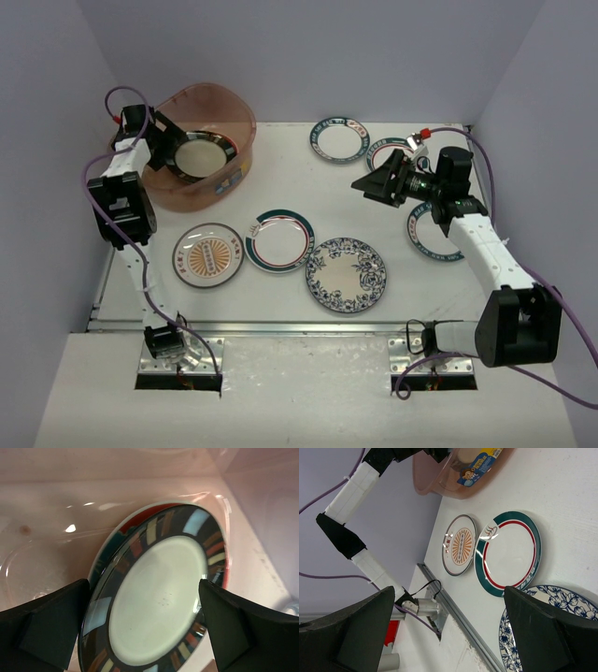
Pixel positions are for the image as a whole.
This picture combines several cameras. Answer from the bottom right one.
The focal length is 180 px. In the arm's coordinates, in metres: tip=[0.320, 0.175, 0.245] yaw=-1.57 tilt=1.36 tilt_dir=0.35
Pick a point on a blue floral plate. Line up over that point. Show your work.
Blue floral plate: pixel (566, 600)
Spot straight below the gripper: (585, 602)
Error right in the image ≈ -0.031 m
Error up in the image ≈ 0.007 m
Image right, in the arm's axes = (cos(yaw), sin(yaw)) = (cos(-1.57), sin(-1.57)) = (0.001, -1.000)
Image up, in the arm's axes = (-sin(yaw), cos(yaw)) = (1.000, 0.001)
Move = error right * image right + error up * image up = -0.031 * (0.001, -1.000) + 0.007 * (1.000, 0.001) = (0.007, 0.031) m
Target = tip + move = (0.320, 0.175) + (0.007, 0.031) = (0.327, 0.206) m
Length of the move = sqrt(0.007^2 + 0.031^2) = 0.032 m
Lined up already (within 0.02 m)? 0.032 >= 0.02, so no
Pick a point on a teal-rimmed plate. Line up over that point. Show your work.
Teal-rimmed plate: pixel (509, 552)
Spot straight below the gripper: (585, 602)
Error right in the image ≈ -0.140 m
Error up in the image ≈ 0.127 m
Image right, in the arm's axes = (cos(yaw), sin(yaw)) = (cos(-1.57), sin(-1.57)) = (0.001, -1.000)
Image up, in the arm's axes = (-sin(yaw), cos(yaw)) = (1.000, 0.001)
Move = error right * image right + error up * image up = -0.140 * (0.001, -1.000) + 0.127 * (1.000, 0.001) = (0.127, 0.140) m
Target = tip + move = (0.320, 0.175) + (0.127, 0.140) = (0.447, 0.315) m
Length of the move = sqrt(0.127^2 + 0.140^2) = 0.189 m
Lined up already (within 0.02 m)? 0.189 >= 0.02, so no
